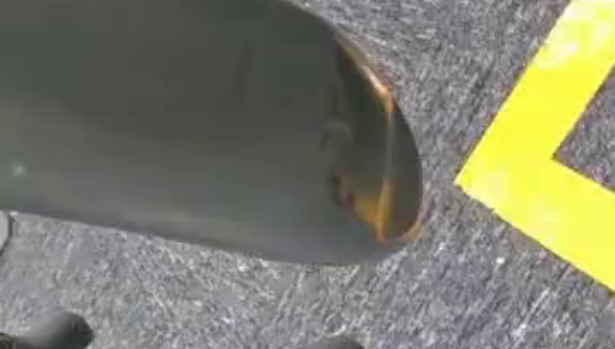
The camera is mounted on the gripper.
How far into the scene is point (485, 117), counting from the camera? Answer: 28.0 inches
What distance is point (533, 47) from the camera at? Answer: 27.7 inches
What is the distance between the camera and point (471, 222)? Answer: 27.2 inches
